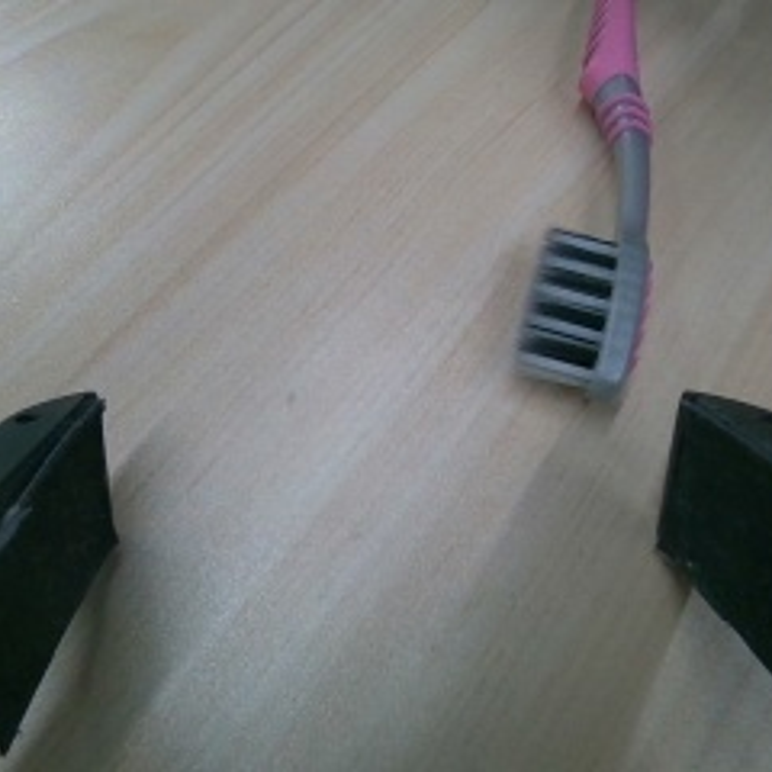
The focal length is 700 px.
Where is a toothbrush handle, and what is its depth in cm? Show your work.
Pixel: (609, 85)
Opposite edges: (585, 74), (639, 67)
Size in the image = √((639 - 585)² + (74 - 67)²) = 54 px
Real size ≈ 1.1 cm
Depth = focal length · real size / size in the image = 700 · 1.1 / 54 = 14.3 cm
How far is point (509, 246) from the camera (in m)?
0.133
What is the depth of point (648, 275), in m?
0.120
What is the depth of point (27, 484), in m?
0.074
